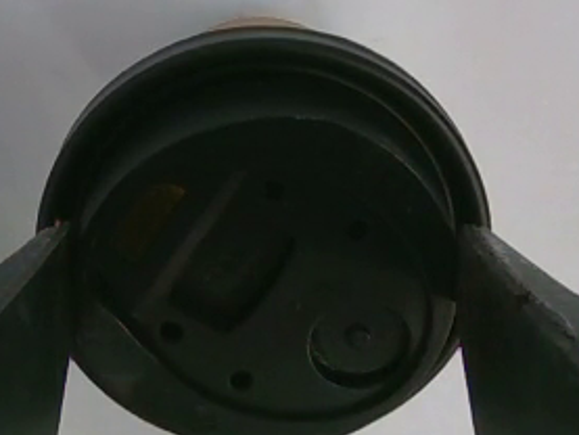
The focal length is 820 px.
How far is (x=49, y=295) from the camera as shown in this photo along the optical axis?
0.13 m

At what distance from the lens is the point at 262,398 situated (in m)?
0.16

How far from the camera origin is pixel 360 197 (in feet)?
0.47

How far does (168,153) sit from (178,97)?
0.042 ft

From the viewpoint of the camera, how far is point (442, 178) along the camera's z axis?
5.84 inches

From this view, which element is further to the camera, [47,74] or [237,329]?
[47,74]

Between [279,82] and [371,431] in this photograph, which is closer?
[279,82]

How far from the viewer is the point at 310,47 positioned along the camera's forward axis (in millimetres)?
143

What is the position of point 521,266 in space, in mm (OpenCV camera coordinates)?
(35, 7, 124)

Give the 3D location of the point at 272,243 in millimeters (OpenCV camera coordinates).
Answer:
(-3, 4, 146)

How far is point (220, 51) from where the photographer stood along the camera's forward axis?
0.14 m

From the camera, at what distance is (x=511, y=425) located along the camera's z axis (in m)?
0.12

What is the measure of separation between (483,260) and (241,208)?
1.64 inches

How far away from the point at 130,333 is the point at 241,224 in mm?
29

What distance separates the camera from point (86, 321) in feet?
0.48

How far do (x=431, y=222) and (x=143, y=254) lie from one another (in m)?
0.05

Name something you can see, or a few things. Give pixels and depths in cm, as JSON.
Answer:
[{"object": "coffee cup", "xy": [268, 272], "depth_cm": 14.8}]

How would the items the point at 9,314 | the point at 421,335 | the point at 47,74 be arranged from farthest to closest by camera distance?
the point at 47,74, the point at 421,335, the point at 9,314
